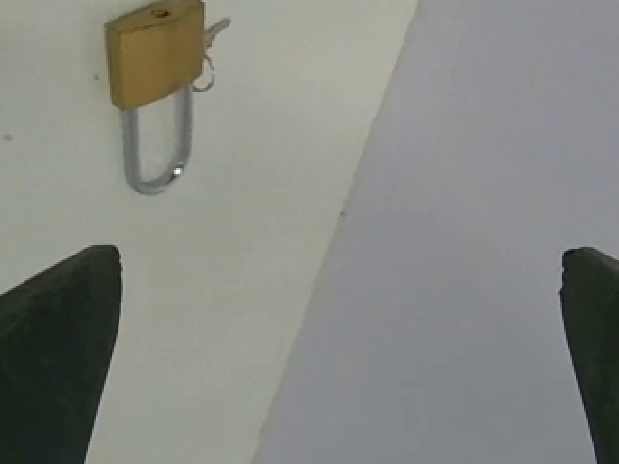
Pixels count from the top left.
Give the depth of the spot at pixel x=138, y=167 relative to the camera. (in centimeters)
The depth is 43 centimeters.
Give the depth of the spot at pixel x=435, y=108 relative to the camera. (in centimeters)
The depth is 67 centimeters.
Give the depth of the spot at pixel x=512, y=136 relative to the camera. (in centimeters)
The depth is 64 centimeters.
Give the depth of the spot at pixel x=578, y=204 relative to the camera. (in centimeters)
The depth is 62 centimeters.
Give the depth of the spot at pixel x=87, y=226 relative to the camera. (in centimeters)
The depth is 42 centimeters.
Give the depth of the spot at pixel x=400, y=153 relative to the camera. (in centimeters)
The depth is 69 centimeters.
